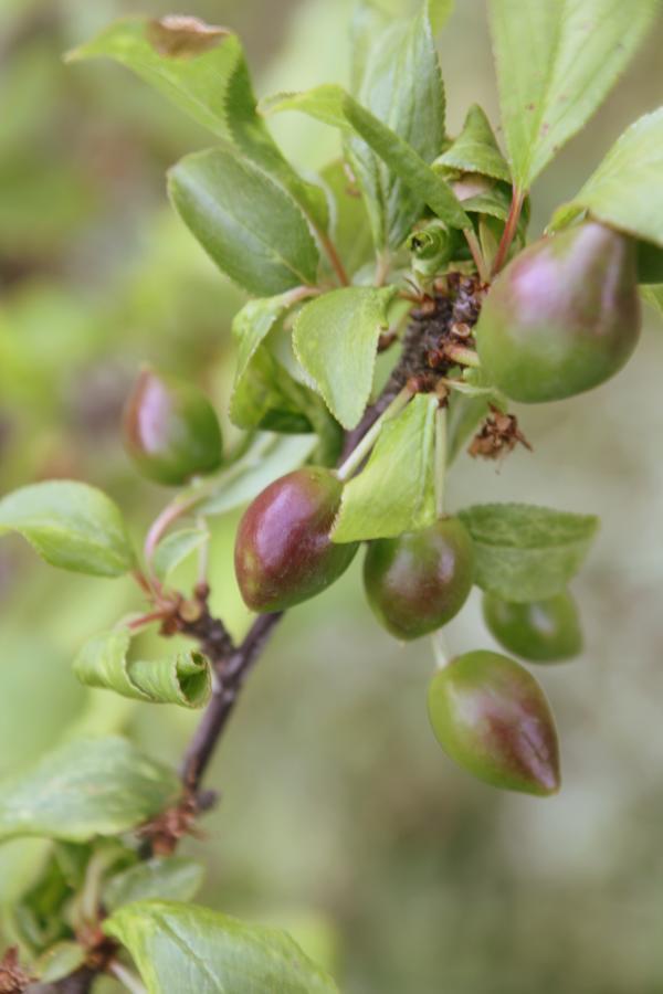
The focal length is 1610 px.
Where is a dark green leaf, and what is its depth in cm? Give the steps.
Location: (244, 222)
Edge pixels: (182, 159), (305, 283)
Size in pixels = √((305 - 182)² + (283 - 159)²) = 175 px
Real size ≈ 2.7 cm
Depth = focal length × real size / size in pixels = 1610 × 2.7 / 175 = 24.8 cm
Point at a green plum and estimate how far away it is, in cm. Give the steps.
Location: (560, 316)
Edge pixels: (503, 391), (620, 234)
Size in pixels = √((620 - 503)² + (391 - 234)²) = 196 px
Real size ≈ 2.4 cm
Depth = focal length × real size / size in pixels = 1610 × 2.4 / 196 = 19.7 cm
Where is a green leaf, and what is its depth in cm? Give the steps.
Location: (202, 88)
Edge pixels: (125, 18), (324, 194)
Size in pixels = √((324 - 125)² + (194 - 18)²) = 266 px
Real size ≈ 3.8 cm
Depth = focal length × real size / size in pixels = 1610 × 3.8 / 266 = 23.0 cm
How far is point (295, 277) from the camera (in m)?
0.252
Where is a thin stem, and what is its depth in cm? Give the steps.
Location: (440, 460)
Edge pixels: (439, 517), (441, 408)
Size in pixels = √((441 - 439)² + (517 - 408)²) = 109 px
Real size ≈ 1.6 cm
Depth = focal length × real size / size in pixels = 1610 × 1.6 / 109 = 23.6 cm
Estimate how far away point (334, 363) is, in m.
0.221
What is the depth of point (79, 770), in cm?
27.3
